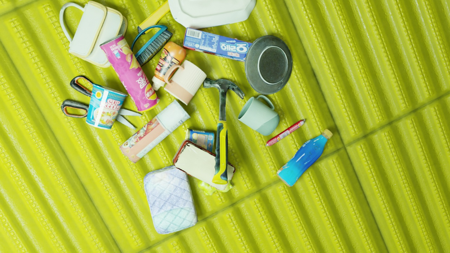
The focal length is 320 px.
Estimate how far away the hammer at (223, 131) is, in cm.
92.6
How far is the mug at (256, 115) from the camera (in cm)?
99.2
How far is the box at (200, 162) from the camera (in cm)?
92.5
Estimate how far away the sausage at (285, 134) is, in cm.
103.7
